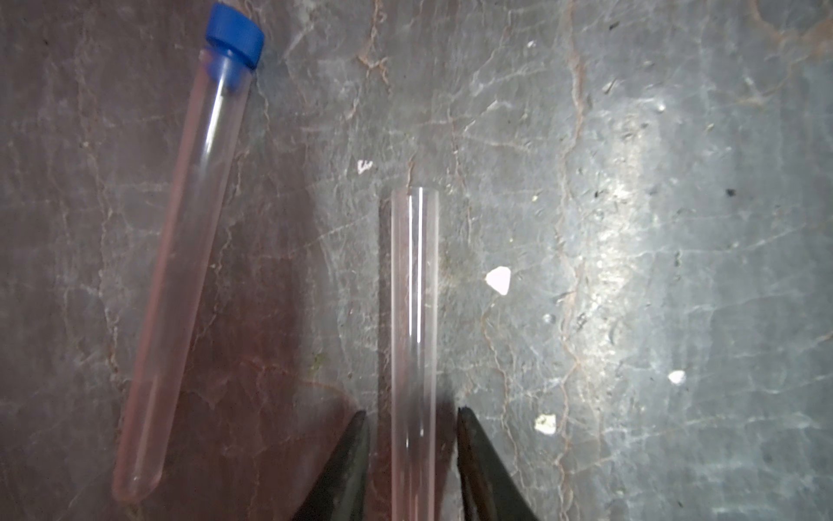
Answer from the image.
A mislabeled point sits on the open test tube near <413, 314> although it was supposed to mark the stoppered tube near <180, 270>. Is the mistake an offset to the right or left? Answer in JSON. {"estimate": "right"}
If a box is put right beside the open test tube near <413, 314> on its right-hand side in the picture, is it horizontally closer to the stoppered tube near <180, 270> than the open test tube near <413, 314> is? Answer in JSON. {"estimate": "no"}
